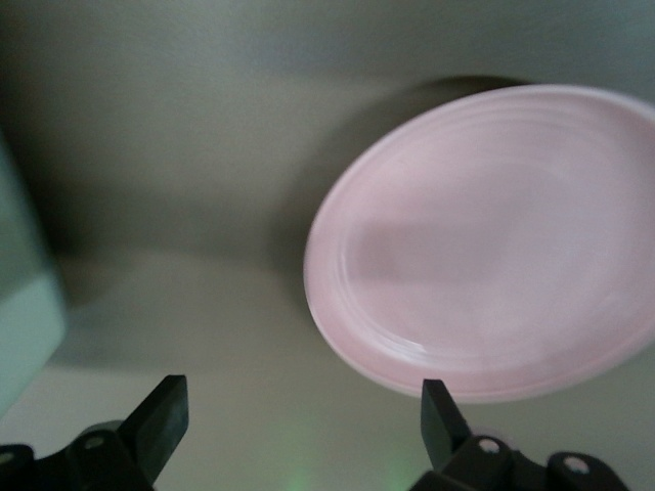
Which way, and how far, should the hand shift sideways to be centered on the pink plate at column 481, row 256? Give it in centimeters. A rough figure will do.
=> Estimate: 10 cm right.
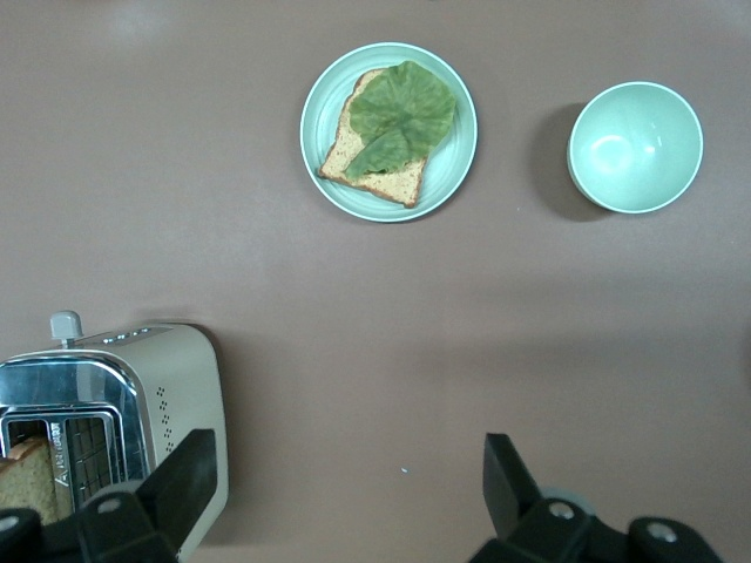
Which way, and how far, should the hand shift sideways to be centered on the toaster? Give it in centimeters. A rough figure will do.
=> Estimate: 22 cm left.
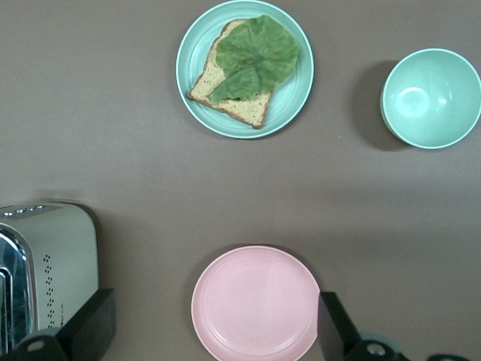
Which way, and how far, should the hand shift sideways to be centered on the toaster? Give it in centimeters. A rough figure will do.
=> Estimate: 22 cm left.
